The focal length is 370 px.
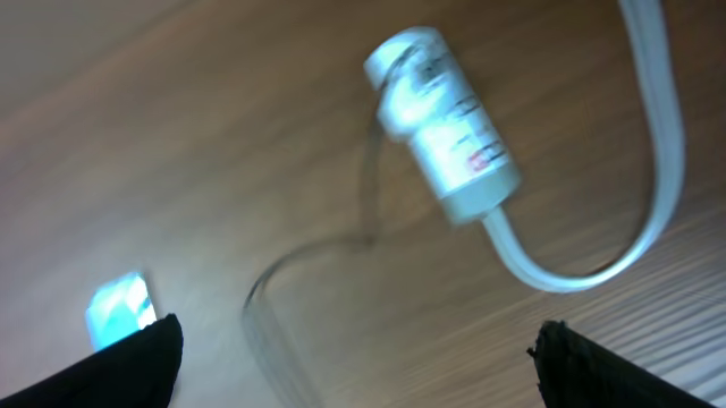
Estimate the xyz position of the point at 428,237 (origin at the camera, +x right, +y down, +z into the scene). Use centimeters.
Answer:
(7.1, 3.5, 37.9)

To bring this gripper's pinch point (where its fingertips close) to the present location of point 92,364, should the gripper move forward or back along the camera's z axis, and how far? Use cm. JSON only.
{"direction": "back", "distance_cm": 2.8}

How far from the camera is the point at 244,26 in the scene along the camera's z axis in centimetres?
46.1

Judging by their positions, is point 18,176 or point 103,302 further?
point 18,176

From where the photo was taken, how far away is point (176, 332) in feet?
0.303

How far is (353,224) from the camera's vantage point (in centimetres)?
39.4

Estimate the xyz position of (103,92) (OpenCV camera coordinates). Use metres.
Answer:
(-0.336, -0.146, 0.480)

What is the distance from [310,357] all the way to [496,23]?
41.4 centimetres

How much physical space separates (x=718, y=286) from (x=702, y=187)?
9.1 centimetres

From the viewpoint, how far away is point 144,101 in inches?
18.37

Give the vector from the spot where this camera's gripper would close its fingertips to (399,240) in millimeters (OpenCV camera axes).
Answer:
(42, 4, 289)

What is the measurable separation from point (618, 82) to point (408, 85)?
221 millimetres

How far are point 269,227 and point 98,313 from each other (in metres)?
0.226

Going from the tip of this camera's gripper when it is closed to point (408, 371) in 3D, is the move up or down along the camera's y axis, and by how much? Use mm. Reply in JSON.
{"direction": "down", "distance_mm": 130}

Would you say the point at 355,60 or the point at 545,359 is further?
the point at 355,60

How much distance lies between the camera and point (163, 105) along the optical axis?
461 millimetres

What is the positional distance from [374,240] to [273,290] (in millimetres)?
122

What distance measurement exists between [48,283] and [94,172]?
145 mm

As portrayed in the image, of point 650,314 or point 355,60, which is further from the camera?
point 355,60

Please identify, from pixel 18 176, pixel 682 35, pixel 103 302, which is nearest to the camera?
pixel 682 35

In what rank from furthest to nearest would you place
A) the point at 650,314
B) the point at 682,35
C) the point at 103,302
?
the point at 103,302
the point at 682,35
the point at 650,314

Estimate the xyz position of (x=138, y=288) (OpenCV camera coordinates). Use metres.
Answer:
(-0.254, 0.099, 0.422)

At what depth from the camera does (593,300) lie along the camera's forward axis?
0.344m

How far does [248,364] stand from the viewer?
15.25 inches

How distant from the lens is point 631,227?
0.349 meters

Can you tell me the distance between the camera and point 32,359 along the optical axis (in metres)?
0.430

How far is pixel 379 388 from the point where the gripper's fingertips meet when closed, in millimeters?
306
